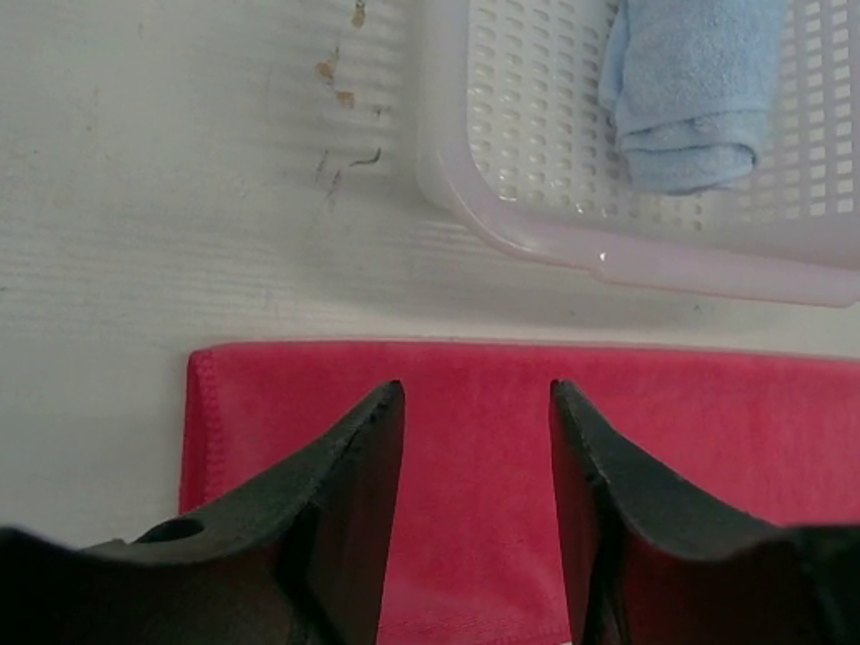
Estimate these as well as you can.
How far is the basket located at (820, 229) displaced sideways from the gripper fingers?
right by 0.171 m
How far the fingers are from the red towel located at (797, 440)?
0.310 m
How far does the hand need to go straight ahead to be even with the basket located at (820, 229)?
0.166 m
